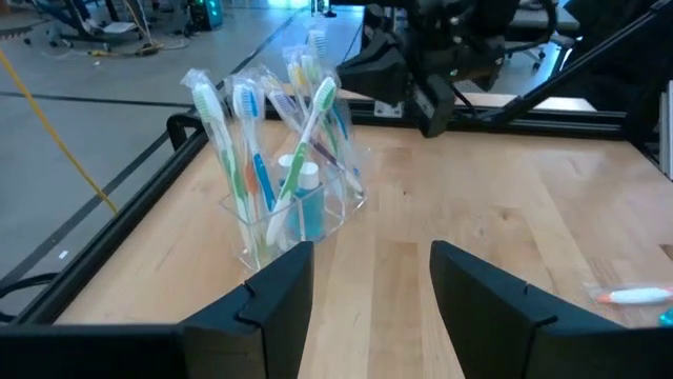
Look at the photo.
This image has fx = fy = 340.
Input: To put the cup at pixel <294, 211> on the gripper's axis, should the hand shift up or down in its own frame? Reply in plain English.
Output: The gripper should go down.
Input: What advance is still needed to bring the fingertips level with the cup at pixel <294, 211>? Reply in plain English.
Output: 22.6cm in the pointing direction.
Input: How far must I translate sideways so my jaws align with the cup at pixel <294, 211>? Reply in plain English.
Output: My estimate is 5.6cm to the left.
